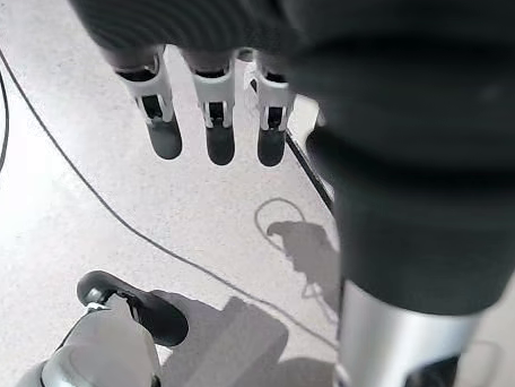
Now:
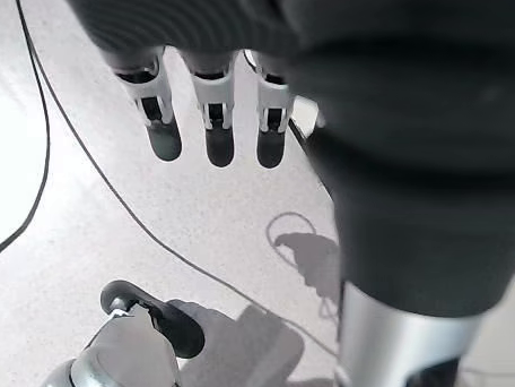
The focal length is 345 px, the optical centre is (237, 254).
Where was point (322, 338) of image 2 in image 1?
[306, 320]
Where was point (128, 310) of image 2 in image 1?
[105, 301]
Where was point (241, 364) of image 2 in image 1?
[225, 349]
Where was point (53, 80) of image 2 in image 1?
[14, 66]
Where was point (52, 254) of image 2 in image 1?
[24, 246]
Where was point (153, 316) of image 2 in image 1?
[132, 305]
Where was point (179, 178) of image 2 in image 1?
[153, 163]
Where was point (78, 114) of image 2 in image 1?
[43, 100]
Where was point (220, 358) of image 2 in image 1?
[204, 344]
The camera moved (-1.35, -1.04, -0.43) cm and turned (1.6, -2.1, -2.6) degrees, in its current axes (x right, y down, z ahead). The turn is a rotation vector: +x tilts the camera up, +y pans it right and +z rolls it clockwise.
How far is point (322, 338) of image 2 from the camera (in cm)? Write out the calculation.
In image 1: (306, 320)
Lens distortion: small
With the camera's turn undone = (306, 320) rotated by (-1.6, 2.1, 2.6) degrees = (316, 334)
Disparity in x = 316 - 322 = -6 px, too small to triangulate
Estimated depth ~ 64.3 cm
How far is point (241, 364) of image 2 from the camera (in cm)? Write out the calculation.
In image 1: (225, 349)
Lens distortion: small
With the camera's turn undone = (225, 349) rotated by (-1.6, 2.1, 2.6) degrees = (233, 359)
Disparity in x = 233 - 241 = -8 px, too small to triangulate
Estimated depth ~ 62.2 cm
